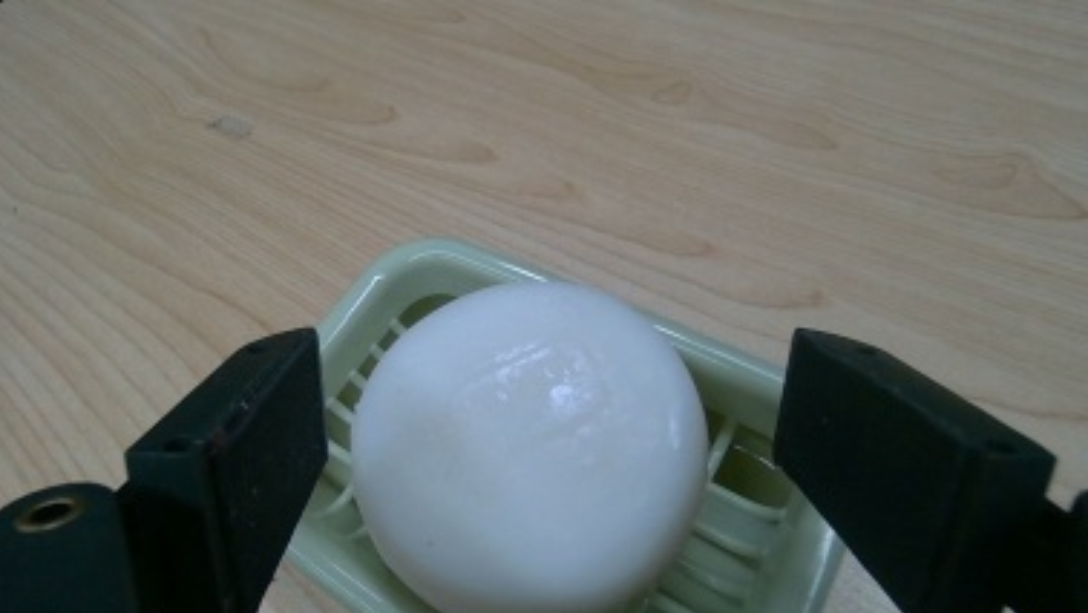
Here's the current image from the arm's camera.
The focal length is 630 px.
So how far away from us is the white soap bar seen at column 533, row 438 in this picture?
0.107m

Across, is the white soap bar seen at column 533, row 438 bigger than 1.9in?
yes

